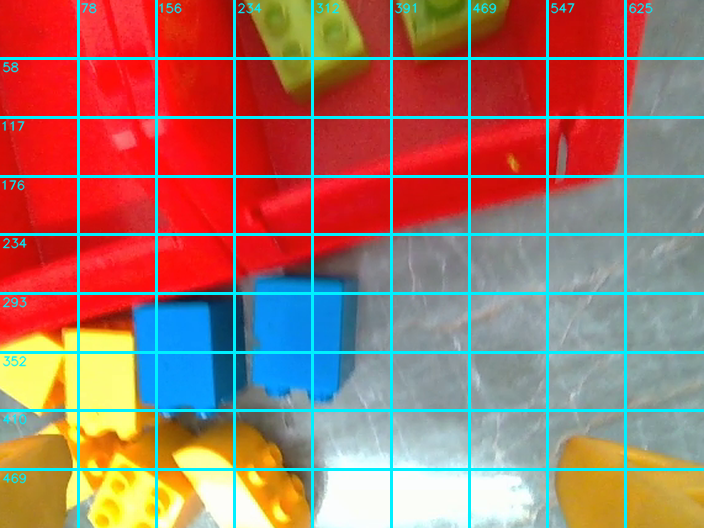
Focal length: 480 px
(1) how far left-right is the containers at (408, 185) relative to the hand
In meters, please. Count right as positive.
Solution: 0.027
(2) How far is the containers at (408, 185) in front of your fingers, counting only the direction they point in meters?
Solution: 0.072
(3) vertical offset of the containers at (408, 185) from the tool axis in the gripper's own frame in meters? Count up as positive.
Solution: 0.035
